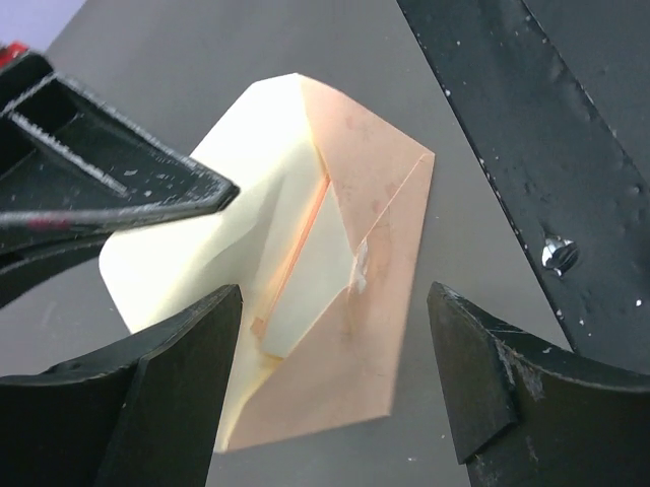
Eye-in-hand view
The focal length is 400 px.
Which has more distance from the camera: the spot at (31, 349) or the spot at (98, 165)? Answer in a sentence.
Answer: Measured from the camera, the farther of the spot at (98, 165) and the spot at (31, 349) is the spot at (31, 349).
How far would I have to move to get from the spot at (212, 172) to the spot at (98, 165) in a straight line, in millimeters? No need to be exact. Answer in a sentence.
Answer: A straight line from the spot at (212, 172) to the spot at (98, 165) would be 42 mm long.
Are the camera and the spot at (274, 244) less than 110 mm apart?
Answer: no
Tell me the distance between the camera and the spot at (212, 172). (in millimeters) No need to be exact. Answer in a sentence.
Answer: Looking through the camera, the spot at (212, 172) is about 143 mm away.
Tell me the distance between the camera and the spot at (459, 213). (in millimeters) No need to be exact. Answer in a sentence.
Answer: From the lens, the spot at (459, 213) is about 235 mm away.
